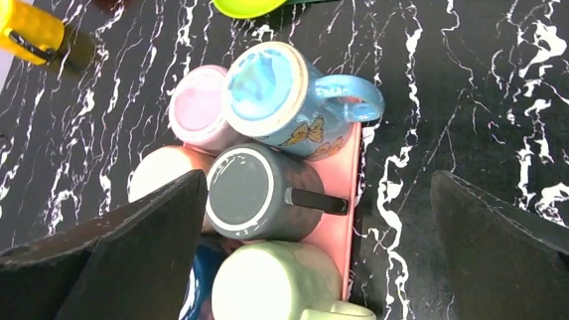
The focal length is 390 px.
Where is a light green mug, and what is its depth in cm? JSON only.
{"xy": [276, 289], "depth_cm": 29.3}
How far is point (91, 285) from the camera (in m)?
0.075
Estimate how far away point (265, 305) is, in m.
0.292
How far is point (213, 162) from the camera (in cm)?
35.0
